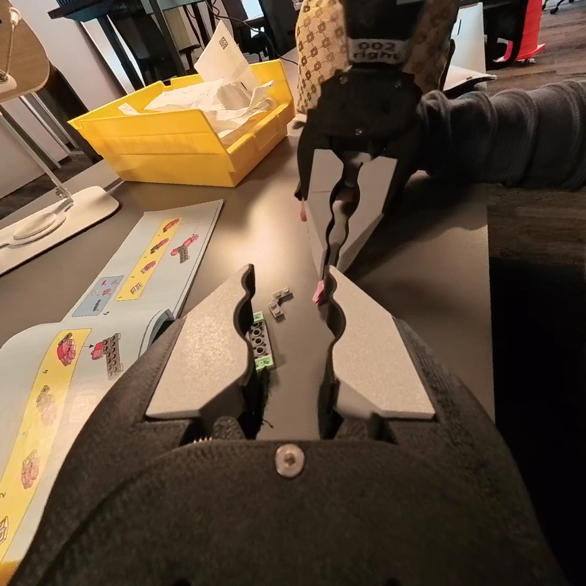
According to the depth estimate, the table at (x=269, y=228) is 28 centimeters from the camera.
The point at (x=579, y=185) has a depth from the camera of 26 centimeters.
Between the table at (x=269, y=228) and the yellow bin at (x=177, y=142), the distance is 19 centimeters.
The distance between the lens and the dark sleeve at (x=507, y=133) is 25 centimeters.
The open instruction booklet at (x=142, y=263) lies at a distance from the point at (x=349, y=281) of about 26 centimeters.
